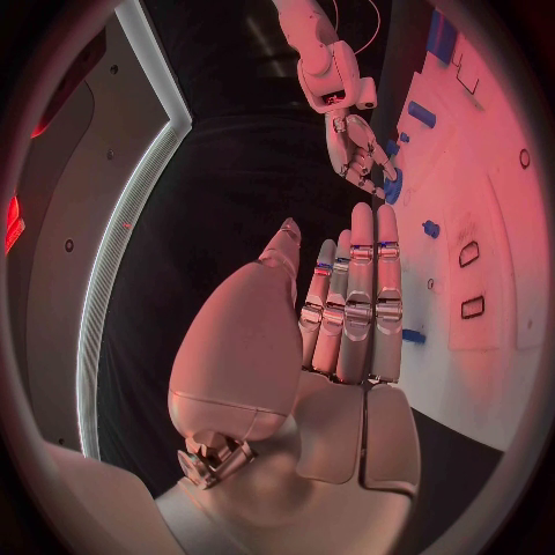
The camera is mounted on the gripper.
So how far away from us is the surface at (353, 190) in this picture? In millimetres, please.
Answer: About 701 mm from the camera.
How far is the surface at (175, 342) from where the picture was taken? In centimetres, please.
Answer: Looks like 66.7 cm.
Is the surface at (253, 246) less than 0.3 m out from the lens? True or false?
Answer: false
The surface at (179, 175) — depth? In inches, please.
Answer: It's 33.3 in away.
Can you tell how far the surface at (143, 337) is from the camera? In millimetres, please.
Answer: The camera is 688 mm from the surface at (143, 337).
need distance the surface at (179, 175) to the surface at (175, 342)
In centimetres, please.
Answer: About 84.9 cm.
